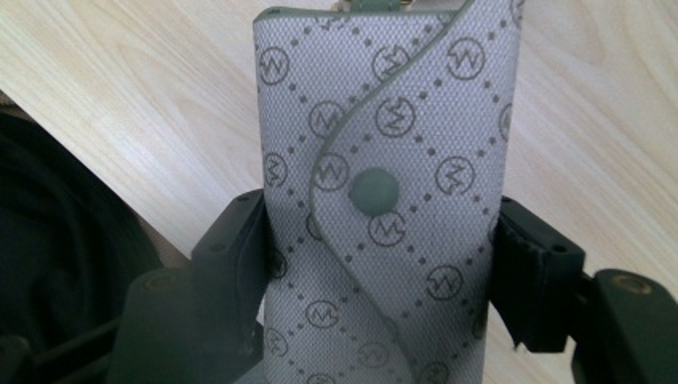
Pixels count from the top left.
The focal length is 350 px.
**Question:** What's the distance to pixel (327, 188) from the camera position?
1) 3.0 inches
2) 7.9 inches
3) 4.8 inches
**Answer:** 1

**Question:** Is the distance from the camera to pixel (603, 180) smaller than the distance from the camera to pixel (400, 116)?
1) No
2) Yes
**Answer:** 1

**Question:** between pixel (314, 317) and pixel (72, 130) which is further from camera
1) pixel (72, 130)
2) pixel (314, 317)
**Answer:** 1

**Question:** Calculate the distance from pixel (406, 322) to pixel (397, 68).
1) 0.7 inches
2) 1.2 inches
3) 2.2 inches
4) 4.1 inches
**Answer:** 3

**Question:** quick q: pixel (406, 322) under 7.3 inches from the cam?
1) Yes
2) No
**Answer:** 1

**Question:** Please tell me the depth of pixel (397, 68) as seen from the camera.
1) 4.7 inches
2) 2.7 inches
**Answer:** 2

